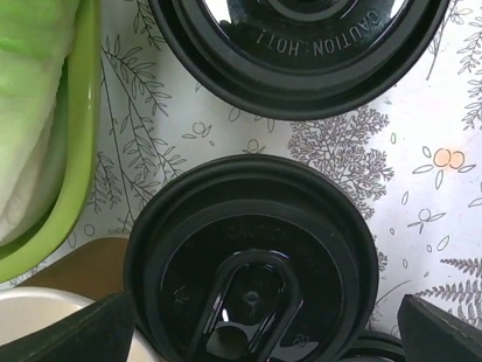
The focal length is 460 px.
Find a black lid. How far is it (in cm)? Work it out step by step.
Position in the image: (292, 42)
Edge pixels: (168, 42), (428, 42)
Apparent size = 428 - 168 = 260 px
Actual size ≈ 7.5 cm
Distance = focal length × actual size / apparent size = 460 × 7.5 / 260 = 13.3 cm
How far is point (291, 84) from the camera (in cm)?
12.7
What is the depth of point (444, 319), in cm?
11.8
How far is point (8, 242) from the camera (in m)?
0.16
